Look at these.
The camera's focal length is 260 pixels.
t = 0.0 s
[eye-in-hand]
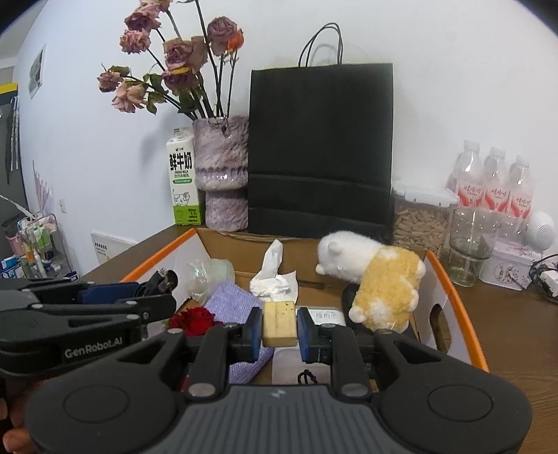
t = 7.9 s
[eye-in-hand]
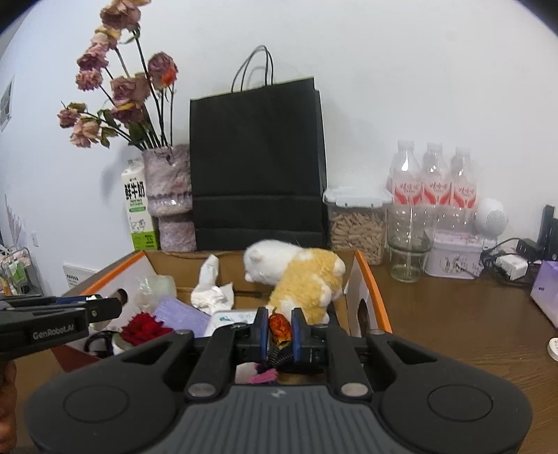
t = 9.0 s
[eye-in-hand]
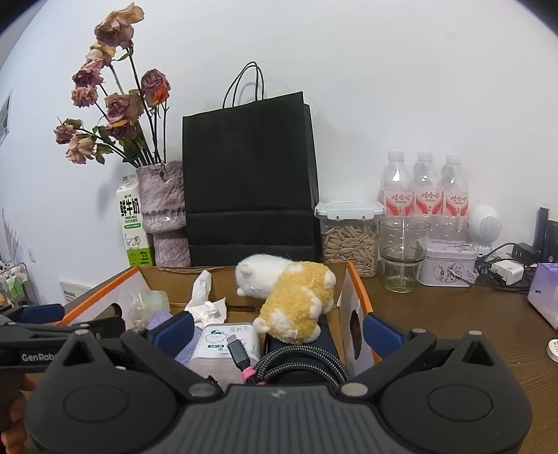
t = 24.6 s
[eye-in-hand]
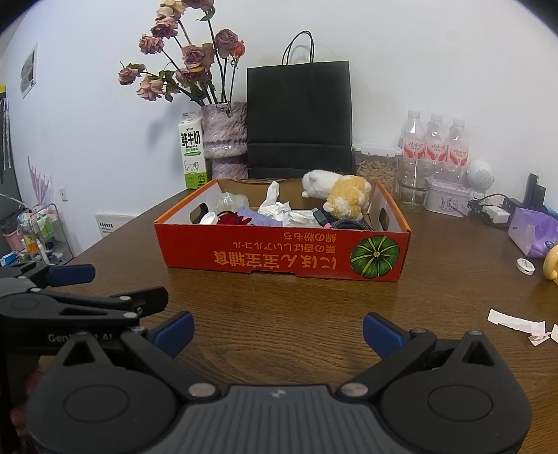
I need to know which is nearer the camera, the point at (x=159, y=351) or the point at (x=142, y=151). the point at (x=159, y=351)
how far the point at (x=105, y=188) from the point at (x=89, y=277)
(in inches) 42.9 inches
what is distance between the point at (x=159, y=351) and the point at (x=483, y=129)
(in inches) 31.4 inches
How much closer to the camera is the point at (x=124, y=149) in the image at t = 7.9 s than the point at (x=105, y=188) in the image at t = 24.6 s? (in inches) 15.1 inches
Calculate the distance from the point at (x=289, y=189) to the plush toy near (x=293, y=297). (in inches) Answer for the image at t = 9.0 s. 9.5 inches
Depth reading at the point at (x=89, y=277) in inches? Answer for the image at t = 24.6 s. 8.2 inches
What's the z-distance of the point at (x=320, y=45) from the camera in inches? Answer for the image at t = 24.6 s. 20.4 inches
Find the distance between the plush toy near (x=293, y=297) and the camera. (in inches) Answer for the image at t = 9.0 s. 9.2 inches
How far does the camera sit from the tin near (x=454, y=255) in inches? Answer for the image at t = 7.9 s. 14.5 inches
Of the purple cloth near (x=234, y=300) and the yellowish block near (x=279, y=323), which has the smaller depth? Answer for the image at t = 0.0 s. the yellowish block
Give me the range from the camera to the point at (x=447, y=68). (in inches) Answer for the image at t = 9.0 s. 14.2 inches
